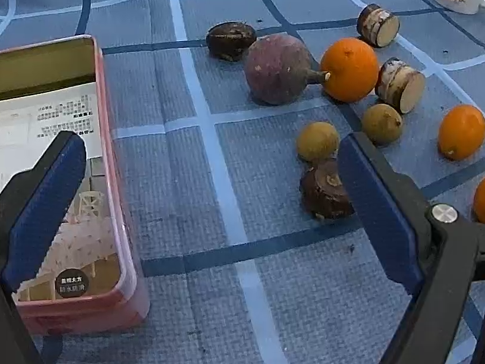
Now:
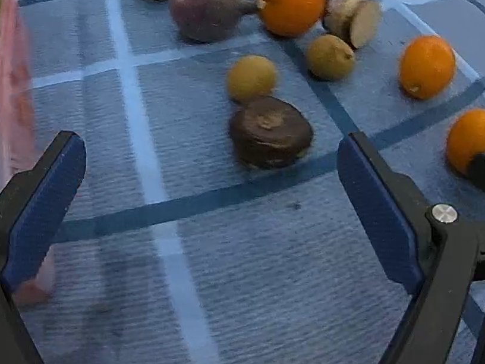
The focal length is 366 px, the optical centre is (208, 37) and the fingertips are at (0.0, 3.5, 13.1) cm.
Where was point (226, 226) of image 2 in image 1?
[296, 264]
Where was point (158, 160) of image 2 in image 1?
[239, 209]
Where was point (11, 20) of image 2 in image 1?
[102, 76]
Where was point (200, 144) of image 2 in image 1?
[274, 196]
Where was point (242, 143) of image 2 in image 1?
[312, 197]
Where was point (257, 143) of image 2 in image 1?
[325, 197]
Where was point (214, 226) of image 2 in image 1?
[286, 264]
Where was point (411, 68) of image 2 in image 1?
[449, 133]
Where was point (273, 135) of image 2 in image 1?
[339, 192]
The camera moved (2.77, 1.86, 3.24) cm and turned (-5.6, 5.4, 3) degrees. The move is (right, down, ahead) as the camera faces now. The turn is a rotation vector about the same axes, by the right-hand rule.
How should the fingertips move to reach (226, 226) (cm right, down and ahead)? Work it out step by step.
Same point in image 1: (296, 264)
Lens distortion: too large to triangulate
Depth ~ 14.0 cm
Right of the camera ~ 0.7 cm
Down from the camera ~ 8.0 cm
Offset = (right, down, depth) - fingertips = (0.7, 8.0, 14.0) - (0.0, 3.5, 13.1) = (0.7, 4.5, 0.9) cm
Between the fingers? no
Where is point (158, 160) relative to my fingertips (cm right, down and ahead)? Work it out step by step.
Same point in image 1: (239, 209)
Lens distortion: too large to triangulate
Depth ~ 16.7 cm
Right of the camera ~ -2.4 cm
Down from the camera ~ 5.9 cm
Offset = (right, down, depth) - fingertips = (-2.4, 5.9, 16.7) - (0.0, 3.5, 13.1) = (-2.4, 2.4, 3.6) cm
Between the fingers? no
